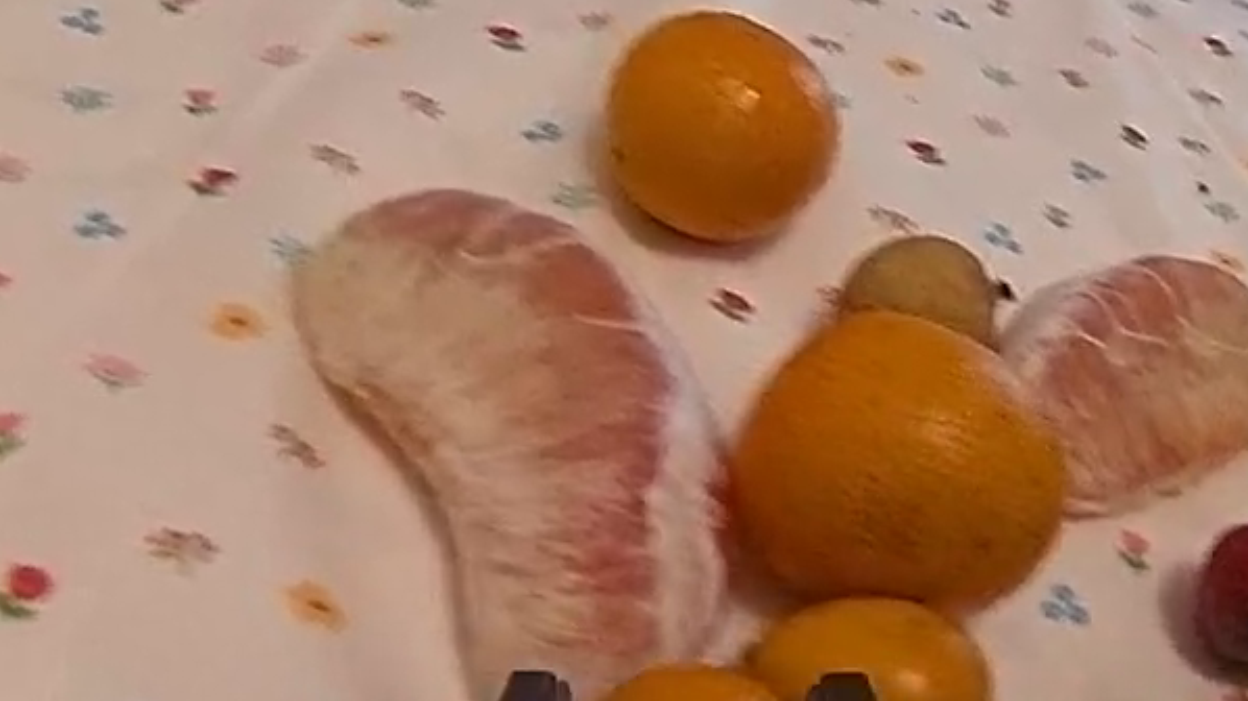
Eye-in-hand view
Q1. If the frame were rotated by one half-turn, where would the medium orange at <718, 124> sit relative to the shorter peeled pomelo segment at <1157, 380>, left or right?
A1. right

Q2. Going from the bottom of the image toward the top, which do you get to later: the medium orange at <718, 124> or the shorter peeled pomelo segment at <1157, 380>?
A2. the medium orange

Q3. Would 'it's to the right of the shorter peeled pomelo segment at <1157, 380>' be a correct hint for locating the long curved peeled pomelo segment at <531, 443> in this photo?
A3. no

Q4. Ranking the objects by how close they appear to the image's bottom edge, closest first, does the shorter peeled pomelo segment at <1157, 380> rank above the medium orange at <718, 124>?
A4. yes

